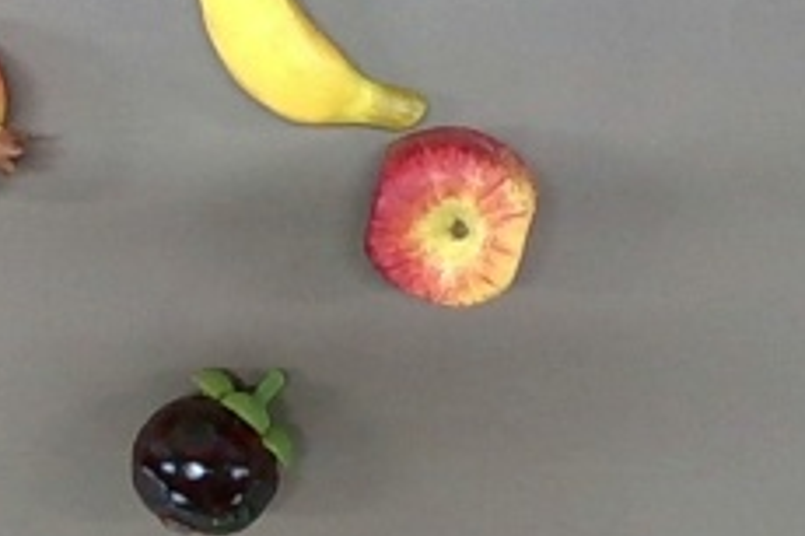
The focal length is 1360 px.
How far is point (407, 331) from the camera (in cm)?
58.6
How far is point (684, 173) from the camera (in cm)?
56.9
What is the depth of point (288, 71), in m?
0.534
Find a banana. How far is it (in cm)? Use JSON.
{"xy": [271, 43], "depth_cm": 53.0}
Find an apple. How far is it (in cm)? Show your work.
Location: (449, 208)
Opposite edges: (429, 298), (470, 132)
Size in pixels = sqrt((470 - 429)^2 + (298 - 132)^2) = 171 px
Real size: about 6.5 cm
Distance = focal length * real size / size in pixels = 1360 * 6.5 / 171 = 51.7 cm
